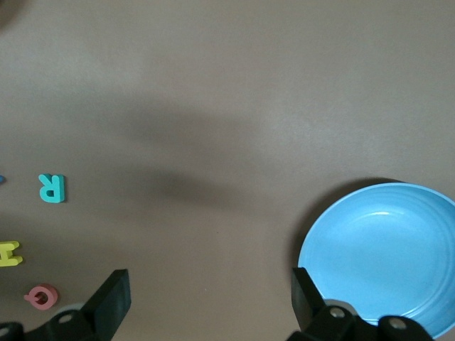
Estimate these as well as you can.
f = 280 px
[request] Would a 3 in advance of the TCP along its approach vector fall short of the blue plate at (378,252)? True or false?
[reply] true
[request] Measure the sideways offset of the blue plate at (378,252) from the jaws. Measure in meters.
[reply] right 0.185 m
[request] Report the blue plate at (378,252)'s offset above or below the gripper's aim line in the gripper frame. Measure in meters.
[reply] down 0.051 m
